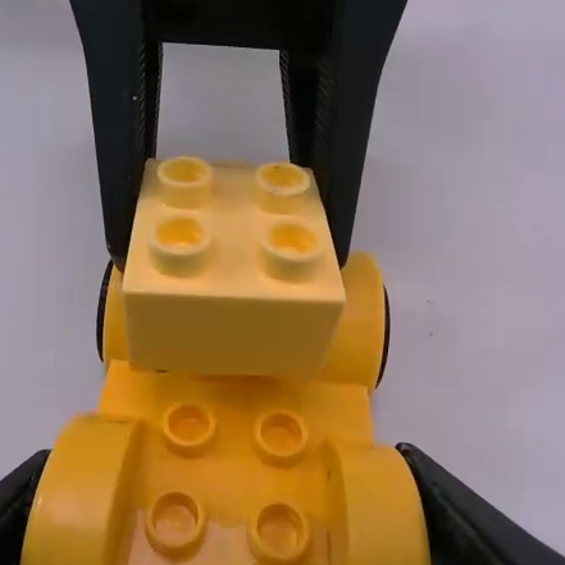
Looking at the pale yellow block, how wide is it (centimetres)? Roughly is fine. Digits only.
3
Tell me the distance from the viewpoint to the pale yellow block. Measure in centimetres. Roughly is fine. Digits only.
8
